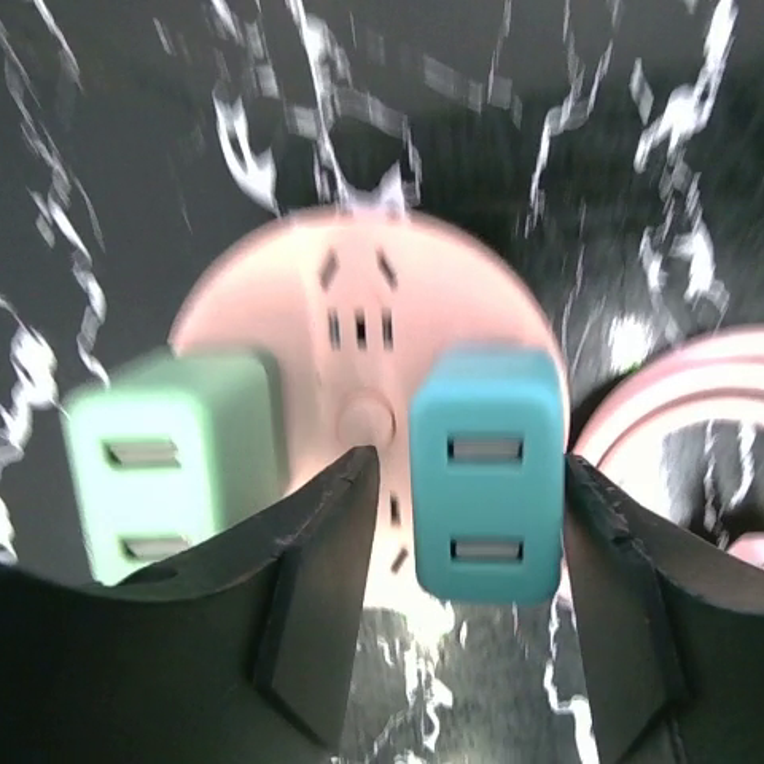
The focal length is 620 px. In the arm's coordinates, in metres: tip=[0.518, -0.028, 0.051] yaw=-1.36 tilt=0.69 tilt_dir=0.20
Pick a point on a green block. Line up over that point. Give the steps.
Green block: pixel (172, 462)
Spot straight below the gripper: (468, 468)
Gap right in the picture ~ -0.054 m
Gap up in the picture ~ 0.012 m
Picture right, in the arm's axes = (cos(yaw), sin(yaw)) = (cos(-1.36), sin(-1.36)) = (0.209, -0.978)
Picture up, in the arm's axes = (-sin(yaw), cos(yaw)) = (0.978, 0.209)
Move = gap right * picture right + gap up * picture up = -0.054 * (0.209, -0.978) + 0.012 * (0.978, 0.209) = (0.000, 0.055) m
New position = tip + move = (0.518, -0.028) + (0.000, 0.055) = (0.518, 0.027) m
Distance to move = sqrt(0.000**2 + 0.055**2) = 0.055 m
Lined up to begin with (within 0.02 m)? 0.055 >= 0.02, so no
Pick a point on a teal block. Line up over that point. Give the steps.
Teal block: pixel (487, 470)
Spot straight below the gripper: (468, 468)
Gap right in the picture ~ 0.004 m
Gap up in the picture ~ 0.009 m
Picture right, in the arm's axes = (cos(yaw), sin(yaw)) = (cos(-1.36), sin(-1.36)) = (0.209, -0.978)
Picture up, in the arm's axes = (-sin(yaw), cos(yaw)) = (0.978, 0.209)
Move = gap right * picture right + gap up * picture up = 0.004 * (0.209, -0.978) + 0.009 * (0.978, 0.209) = (0.010, -0.002) m
New position = tip + move = (0.518, -0.028) + (0.010, -0.002) = (0.528, -0.030) m
Distance to move = sqrt(0.010**2 + (-0.002)**2) = 0.010 m
Lined up to begin with (within 0.02 m)? 0.010 < 0.02, so yes
